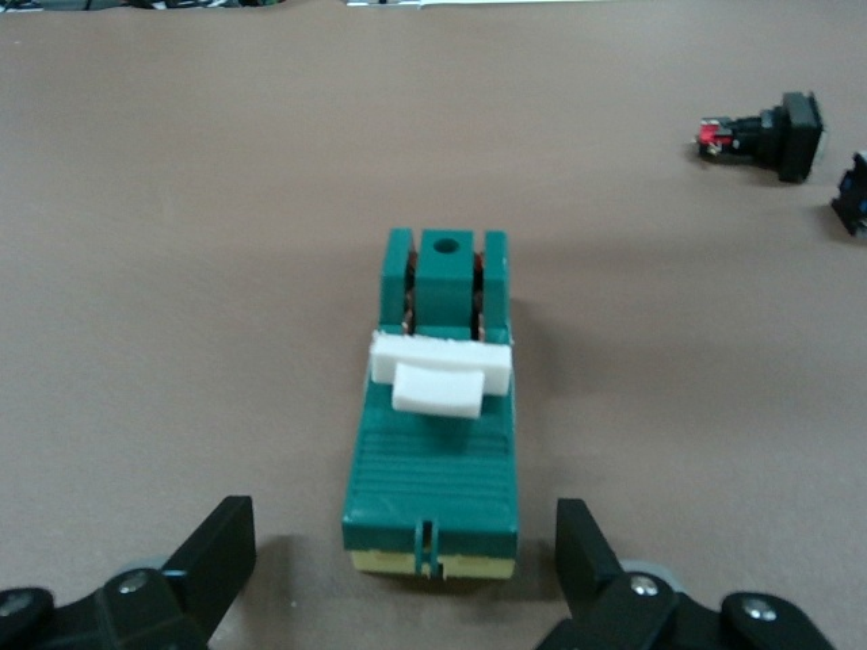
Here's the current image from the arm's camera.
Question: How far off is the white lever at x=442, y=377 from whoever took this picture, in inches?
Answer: About 5.5 in from the camera.

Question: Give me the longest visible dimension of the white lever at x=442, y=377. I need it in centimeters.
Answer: Around 2.3 cm, longest side.

